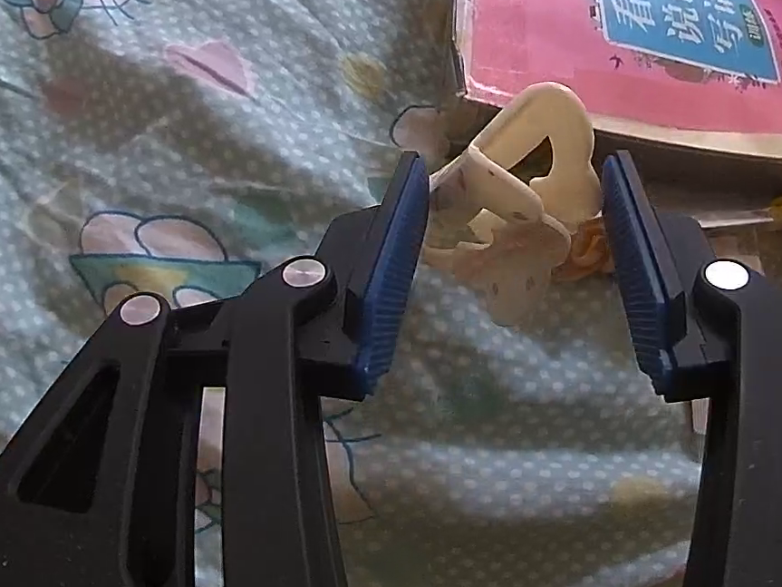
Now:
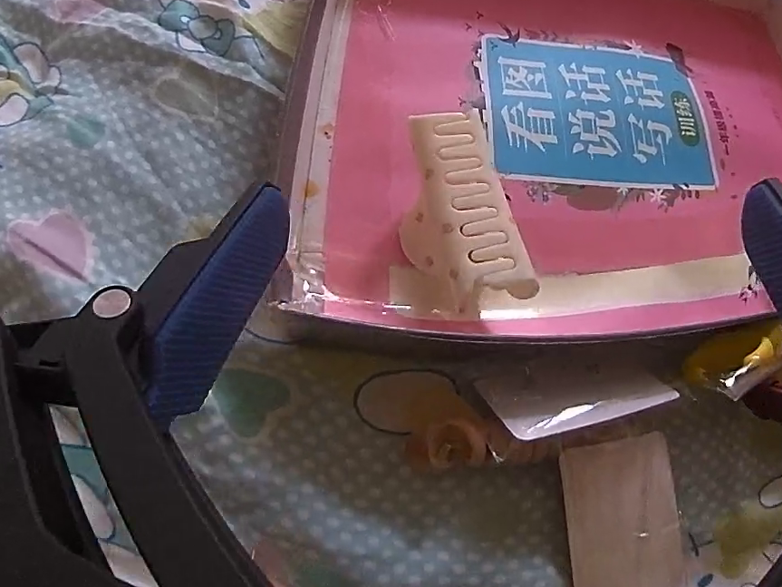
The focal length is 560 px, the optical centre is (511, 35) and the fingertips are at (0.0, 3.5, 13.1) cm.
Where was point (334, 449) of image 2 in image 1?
[484, 254]
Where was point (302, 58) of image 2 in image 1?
out of view
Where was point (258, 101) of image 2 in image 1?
out of view
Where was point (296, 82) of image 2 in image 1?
out of view
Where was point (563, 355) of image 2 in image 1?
[672, 182]
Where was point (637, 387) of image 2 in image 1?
[733, 213]
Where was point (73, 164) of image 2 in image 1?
[231, 2]
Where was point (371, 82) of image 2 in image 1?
out of view
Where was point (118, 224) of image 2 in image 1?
[276, 55]
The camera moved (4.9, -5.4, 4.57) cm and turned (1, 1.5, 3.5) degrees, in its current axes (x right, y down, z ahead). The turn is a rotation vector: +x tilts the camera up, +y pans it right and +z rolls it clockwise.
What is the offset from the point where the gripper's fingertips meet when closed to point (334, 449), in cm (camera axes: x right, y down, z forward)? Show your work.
Match in image 1: (484, 254)
Lens distortion: too large to triangulate
Depth by eye ≈ 14.0 cm
Right of the camera ≈ -5.8 cm
Down from the camera ≈ 13.6 cm
From the fingertips = (right, down, depth) - fingertips = (-5.8, 13.6, 14.0) - (0.0, 3.5, 13.1) = (-5.8, 10.1, 0.9) cm
Between the fingers? no
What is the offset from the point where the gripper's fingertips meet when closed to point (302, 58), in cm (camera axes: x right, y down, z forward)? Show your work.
Match in image 1: out of view, so can't triangulate
Depth by eye ≈ 20.5 cm
Right of the camera ≈ -8.1 cm
Down from the camera ≈ 0.9 cm
From the fingertips = (right, down, depth) - fingertips = (-8.1, 0.9, 20.5) - (0.0, 3.5, 13.1) = (-8.1, -2.6, 7.4) cm
Between the fingers? no
